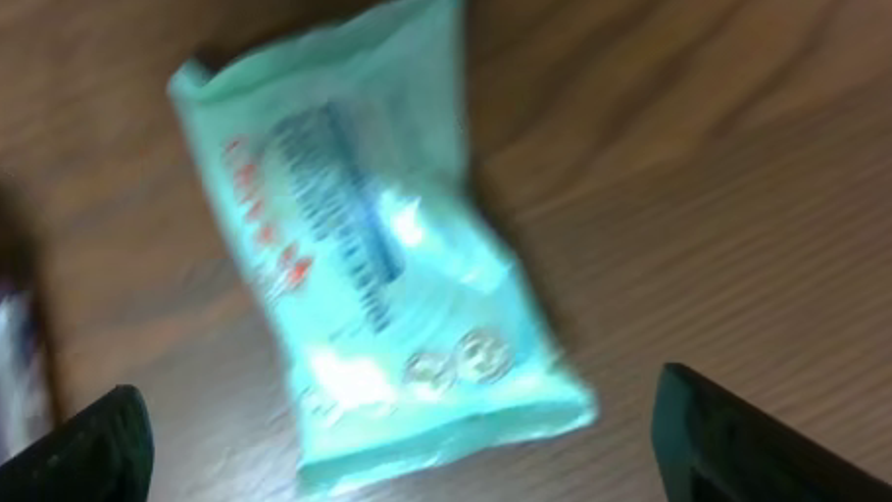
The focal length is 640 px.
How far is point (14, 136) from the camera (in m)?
0.190
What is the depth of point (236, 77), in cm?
18.3
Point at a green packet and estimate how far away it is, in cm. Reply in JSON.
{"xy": [432, 377], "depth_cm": 18.2}
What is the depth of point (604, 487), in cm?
19.8
